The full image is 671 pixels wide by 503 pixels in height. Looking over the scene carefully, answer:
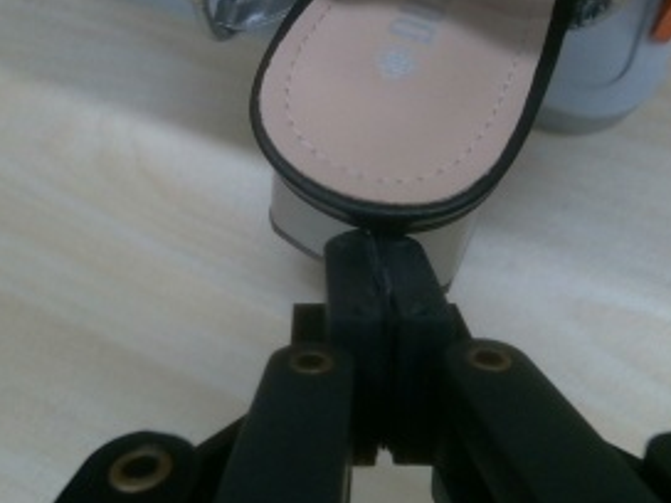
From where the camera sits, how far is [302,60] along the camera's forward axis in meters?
0.106

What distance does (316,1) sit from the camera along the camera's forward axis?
0.115 meters

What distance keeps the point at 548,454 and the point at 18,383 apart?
0.594ft

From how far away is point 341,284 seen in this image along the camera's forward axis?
86 millimetres

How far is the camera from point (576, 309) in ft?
0.548

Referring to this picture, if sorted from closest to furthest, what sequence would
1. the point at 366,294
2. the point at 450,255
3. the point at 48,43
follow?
1. the point at 366,294
2. the point at 450,255
3. the point at 48,43

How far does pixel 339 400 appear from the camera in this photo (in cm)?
6.5

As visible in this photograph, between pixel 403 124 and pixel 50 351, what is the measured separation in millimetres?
149

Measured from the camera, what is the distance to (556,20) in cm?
11.5

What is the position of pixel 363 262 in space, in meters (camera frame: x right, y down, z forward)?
(0.005, 0.002, 0.092)

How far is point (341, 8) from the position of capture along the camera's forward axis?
0.114m

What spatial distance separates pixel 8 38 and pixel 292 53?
0.498 ft

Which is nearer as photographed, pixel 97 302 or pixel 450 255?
pixel 450 255

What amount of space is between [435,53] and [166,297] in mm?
119

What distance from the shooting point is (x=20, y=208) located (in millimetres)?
188

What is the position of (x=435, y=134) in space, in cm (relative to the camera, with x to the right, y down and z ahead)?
(1.8, -2.1, 9.8)

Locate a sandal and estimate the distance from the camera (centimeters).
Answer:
[415, 77], 10.4 centimeters

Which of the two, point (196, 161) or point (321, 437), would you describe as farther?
point (196, 161)
